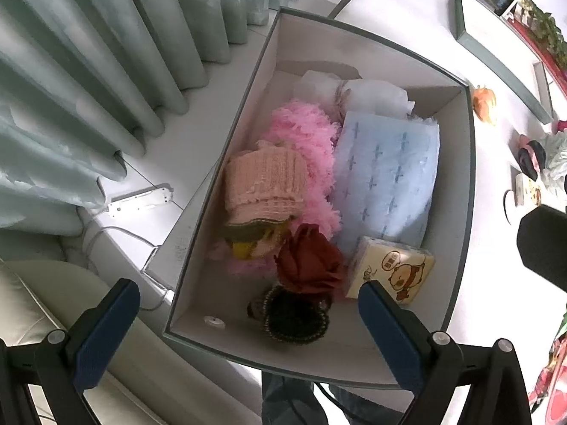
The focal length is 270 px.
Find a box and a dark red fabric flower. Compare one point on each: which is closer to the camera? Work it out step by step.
Box: pixel (303, 41), depth ~ 22.5 cm
Dark red fabric flower: pixel (310, 265), depth ~ 16.4 cm
Comparison: 16.4 < 22.5
Closer: dark red fabric flower
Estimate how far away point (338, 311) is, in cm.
23.9
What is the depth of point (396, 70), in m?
0.21
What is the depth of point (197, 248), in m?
0.17
